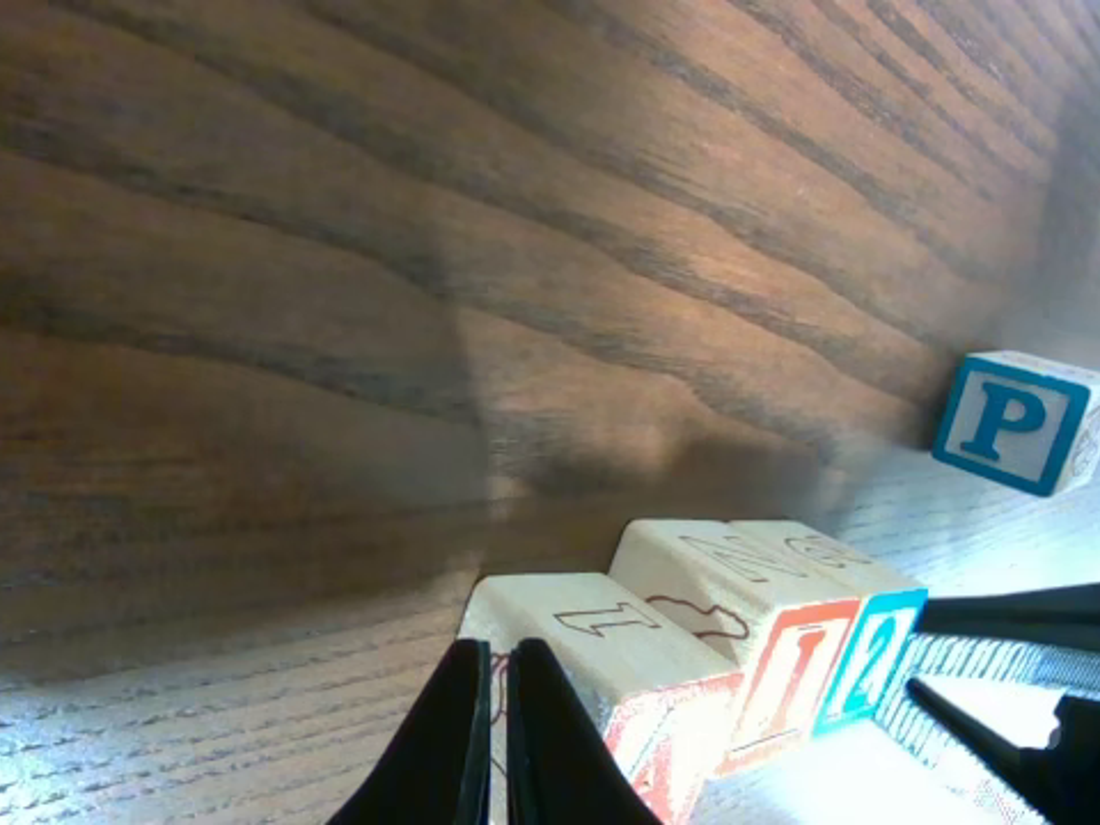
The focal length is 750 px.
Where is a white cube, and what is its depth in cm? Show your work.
Pixel: (1030, 409)
Edges: (1007, 485), (1049, 361)
Size in pixels = √((1049 − 1007)² + (485 − 361)²) = 131 px
Physical size ≈ 3.2 cm
Distance from the camera = focal length × physical size ÷ size in pixels = 750 × 3.2 ÷ 131 = 18.3 cm
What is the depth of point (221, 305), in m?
0.076
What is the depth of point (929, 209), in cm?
15.7
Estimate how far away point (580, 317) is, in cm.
10.6
